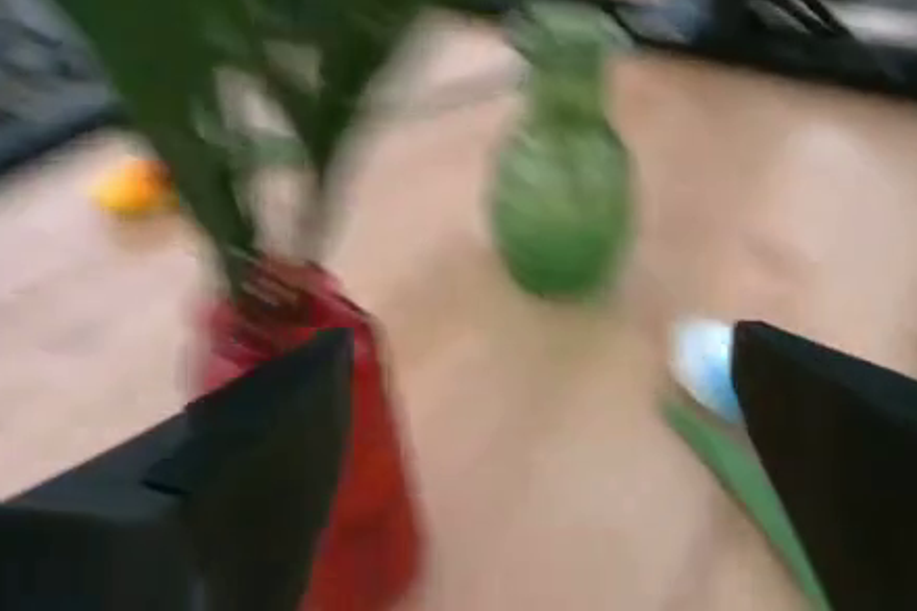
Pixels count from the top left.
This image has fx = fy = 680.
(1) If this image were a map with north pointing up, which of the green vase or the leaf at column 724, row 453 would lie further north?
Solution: The green vase.
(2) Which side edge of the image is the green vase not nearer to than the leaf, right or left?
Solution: Right.
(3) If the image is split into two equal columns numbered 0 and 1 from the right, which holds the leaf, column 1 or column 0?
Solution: Column 0.
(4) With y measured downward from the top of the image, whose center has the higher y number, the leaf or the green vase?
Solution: The leaf.
